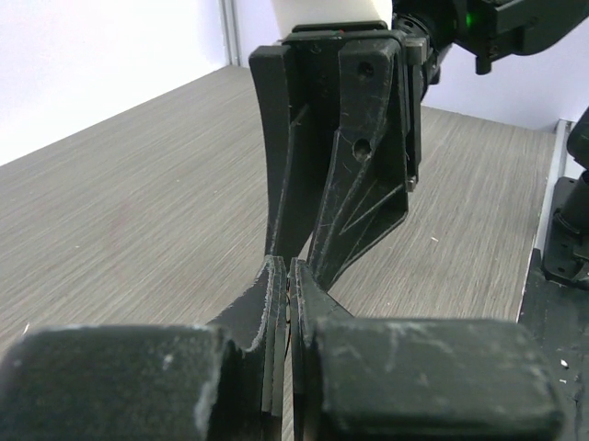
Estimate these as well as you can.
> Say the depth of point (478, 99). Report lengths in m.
0.659 m
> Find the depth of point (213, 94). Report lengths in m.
0.742 m
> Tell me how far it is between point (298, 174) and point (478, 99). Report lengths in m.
0.609 m
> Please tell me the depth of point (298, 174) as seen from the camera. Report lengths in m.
0.191 m
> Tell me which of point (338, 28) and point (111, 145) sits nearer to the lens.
point (338, 28)
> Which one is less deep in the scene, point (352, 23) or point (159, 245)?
point (352, 23)
